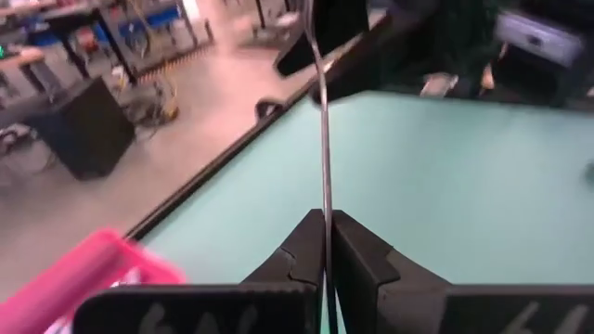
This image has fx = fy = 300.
### Which is closest to the camera between the spot at pixel x=254, y=194 and the spot at pixel x=21, y=318?
Looking at the spot at pixel x=254, y=194 and the spot at pixel x=21, y=318, what sits nearer the lens is the spot at pixel x=21, y=318.

### Quick one: depth of the spot at pixel x=141, y=61?
The camera is separated from the spot at pixel x=141, y=61 by 350.0 cm.

### Please compute the straight-line distance between the spot at pixel x=141, y=61 and the spot at pixel x=254, y=194.
In the real scene, the spot at pixel x=141, y=61 and the spot at pixel x=254, y=194 are separated by 370.9 cm, point to point.

### How much distance lies between the spot at pixel x=23, y=140 and the spot at pixel x=264, y=124, point to point?
The 3D distance between the spot at pixel x=23, y=140 and the spot at pixel x=264, y=124 comes to 310.6 cm.

### Depth-wise, the spot at pixel x=160, y=143 or the spot at pixel x=264, y=124: which comes first?
Of the spot at pixel x=160, y=143 and the spot at pixel x=264, y=124, nearest the camera position is the spot at pixel x=264, y=124.

